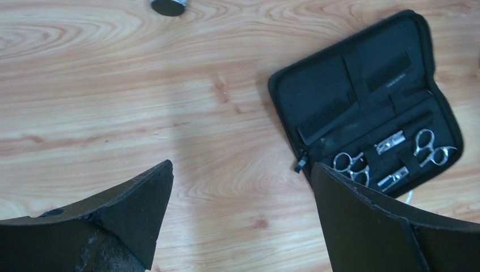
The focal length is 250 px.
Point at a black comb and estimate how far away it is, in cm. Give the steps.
Position in the image: (385, 76)
Edges: (383, 65), (395, 83)
Apparent size = sqrt((395 - 383)^2 + (83 - 65)^2) = 22 px
Real size ≈ 2.9 cm
Distance from the camera = focal length * real size / apparent size = 250 * 2.9 / 22 = 33.0 cm
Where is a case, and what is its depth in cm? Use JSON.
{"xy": [360, 102], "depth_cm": 30.7}
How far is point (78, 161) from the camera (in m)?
0.270
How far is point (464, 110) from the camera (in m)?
0.348
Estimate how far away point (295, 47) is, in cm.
31.1
